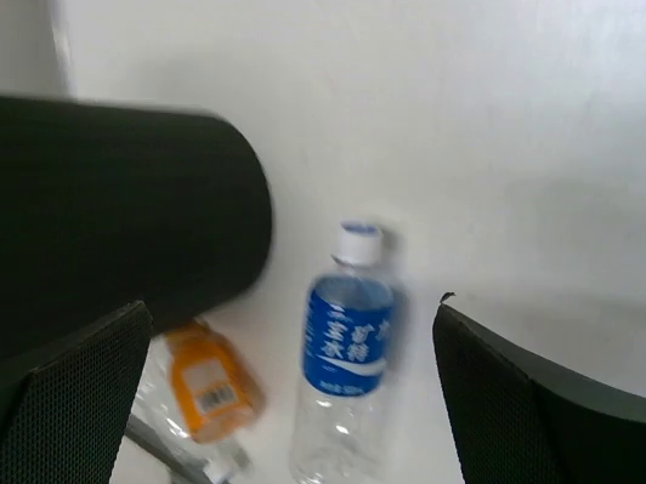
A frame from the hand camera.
The estimated depth of the spot at pixel (409, 24) from the camera is 31 centimetres.
The depth of the spot at pixel (608, 470) is 6 centimetres.
Comparing the spot at pixel (498, 255) with the spot at pixel (346, 175), the object at greater depth is the spot at pixel (346, 175).
The spot at pixel (230, 476) and the spot at pixel (346, 175) are 34 centimetres apart.
The spot at pixel (513, 472) is at a depth of 9 centimetres.
